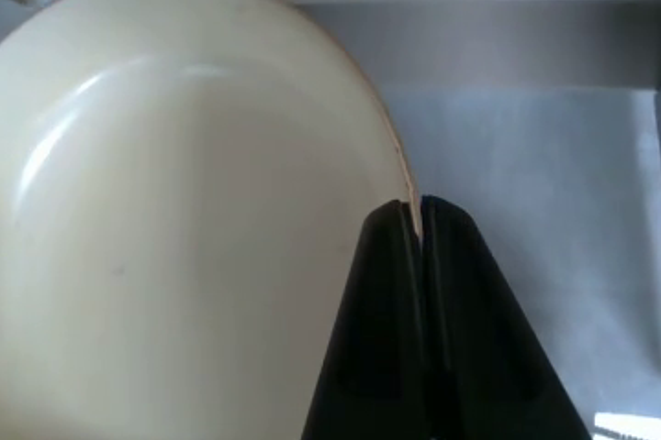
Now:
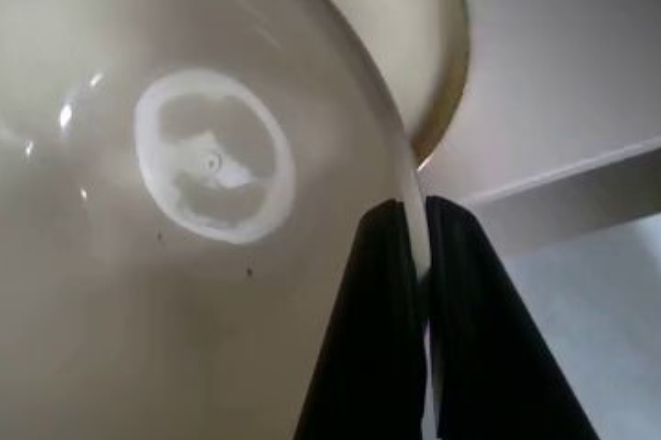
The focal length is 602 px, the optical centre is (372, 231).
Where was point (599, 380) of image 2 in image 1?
[558, 210]
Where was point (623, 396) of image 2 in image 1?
[571, 226]
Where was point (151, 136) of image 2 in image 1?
out of view
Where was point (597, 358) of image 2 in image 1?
[563, 194]
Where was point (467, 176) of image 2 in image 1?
out of view
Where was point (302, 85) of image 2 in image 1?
out of view
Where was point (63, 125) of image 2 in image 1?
out of view
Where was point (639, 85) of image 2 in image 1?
out of view
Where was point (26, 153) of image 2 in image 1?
out of view
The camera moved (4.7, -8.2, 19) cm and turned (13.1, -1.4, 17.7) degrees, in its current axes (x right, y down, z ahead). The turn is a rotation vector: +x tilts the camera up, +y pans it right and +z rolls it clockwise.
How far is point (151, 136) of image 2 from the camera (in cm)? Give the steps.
Same point in image 1: out of view, so can't triangulate
Estimated depth ≈ 20.4 cm
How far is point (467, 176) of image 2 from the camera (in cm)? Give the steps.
Same point in image 1: out of view, so can't triangulate
Estimated depth ≈ 22.7 cm
